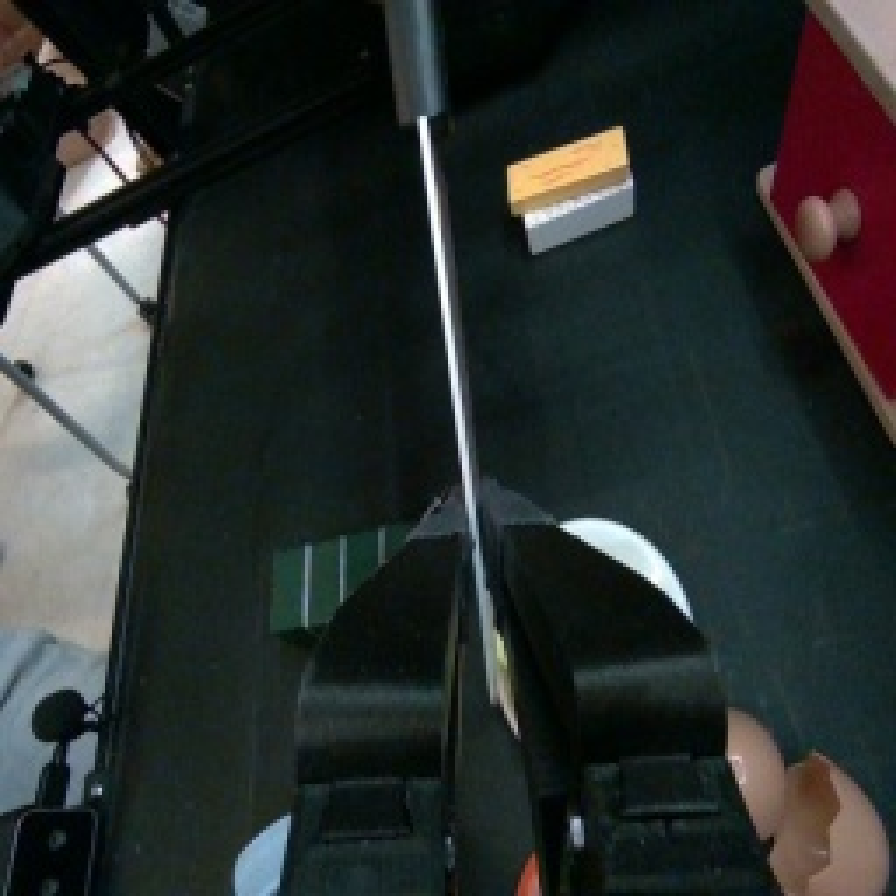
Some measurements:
In camera coordinates, the block at [603, 159] has a depth of 35 cm.
In real life, the block at [603, 159] is about 7 cm long.
